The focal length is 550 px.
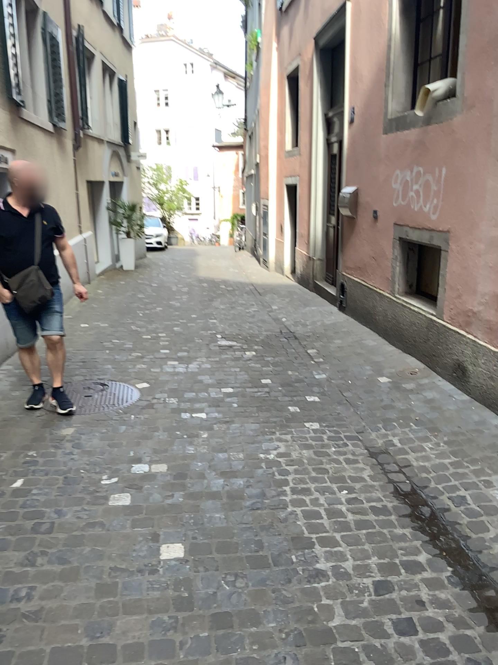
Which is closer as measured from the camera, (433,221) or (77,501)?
(77,501)

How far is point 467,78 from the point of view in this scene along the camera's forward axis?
11.9ft

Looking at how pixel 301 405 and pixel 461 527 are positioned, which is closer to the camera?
pixel 461 527

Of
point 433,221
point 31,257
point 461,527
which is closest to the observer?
point 461,527

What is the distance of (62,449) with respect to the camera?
9.98 feet

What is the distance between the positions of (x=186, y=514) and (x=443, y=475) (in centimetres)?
131

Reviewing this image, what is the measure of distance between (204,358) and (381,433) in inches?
74.3

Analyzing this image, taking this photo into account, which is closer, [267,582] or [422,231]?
[267,582]

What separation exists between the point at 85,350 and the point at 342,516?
3167 millimetres

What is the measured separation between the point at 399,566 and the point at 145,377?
259cm

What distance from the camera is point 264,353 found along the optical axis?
4.91 metres

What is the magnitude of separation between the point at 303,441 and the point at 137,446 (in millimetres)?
956

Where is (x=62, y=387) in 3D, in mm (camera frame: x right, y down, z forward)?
(-1334, 444, 3963)

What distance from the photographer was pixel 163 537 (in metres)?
2.30

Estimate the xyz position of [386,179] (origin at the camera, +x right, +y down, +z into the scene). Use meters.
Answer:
(1.26, -1.32, 5.00)

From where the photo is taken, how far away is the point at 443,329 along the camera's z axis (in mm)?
4125

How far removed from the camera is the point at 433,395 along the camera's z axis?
3.81 meters

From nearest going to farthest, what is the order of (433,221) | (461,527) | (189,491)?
(461,527)
(189,491)
(433,221)

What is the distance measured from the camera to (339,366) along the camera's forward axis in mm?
4523

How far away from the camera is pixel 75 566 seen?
6.94 ft

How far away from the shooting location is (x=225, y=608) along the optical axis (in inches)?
75.7

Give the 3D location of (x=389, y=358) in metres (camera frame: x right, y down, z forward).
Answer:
(1.19, 0.28, 4.64)

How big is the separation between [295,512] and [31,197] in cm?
246
